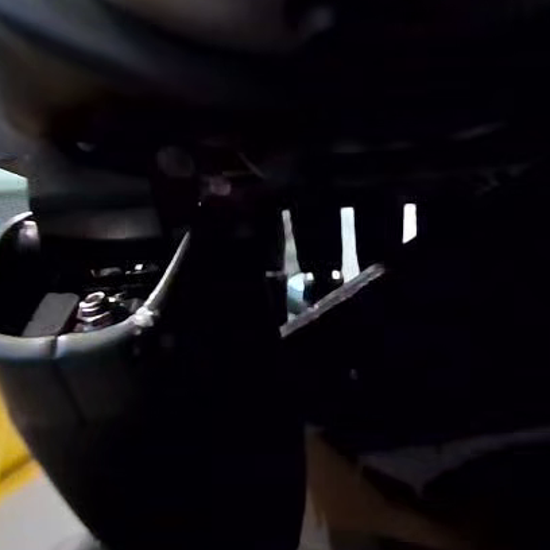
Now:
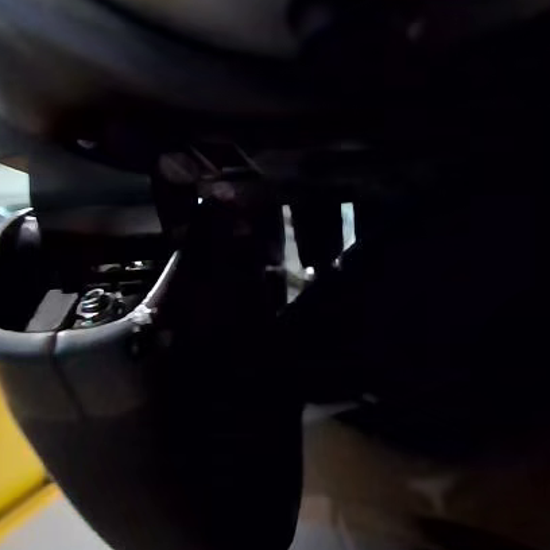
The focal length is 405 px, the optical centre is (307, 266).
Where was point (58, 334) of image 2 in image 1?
on the gripper
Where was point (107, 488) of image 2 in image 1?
on the gripper
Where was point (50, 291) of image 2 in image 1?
on the gripper
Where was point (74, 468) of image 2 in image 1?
on the gripper
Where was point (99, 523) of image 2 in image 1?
on the gripper
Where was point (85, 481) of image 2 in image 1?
on the gripper
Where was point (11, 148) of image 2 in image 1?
on the gripper
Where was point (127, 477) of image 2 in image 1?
on the gripper
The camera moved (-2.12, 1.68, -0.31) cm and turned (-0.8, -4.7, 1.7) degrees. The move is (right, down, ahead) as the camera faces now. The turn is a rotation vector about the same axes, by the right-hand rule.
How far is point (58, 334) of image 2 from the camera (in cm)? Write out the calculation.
Same point in image 1: it moves with the camera, so can't triangulate
Depth by eye ~ 5.8 cm
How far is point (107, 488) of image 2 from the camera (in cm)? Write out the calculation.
Same point in image 1: it moves with the camera, so can't triangulate
Depth by eye ~ 6.5 cm
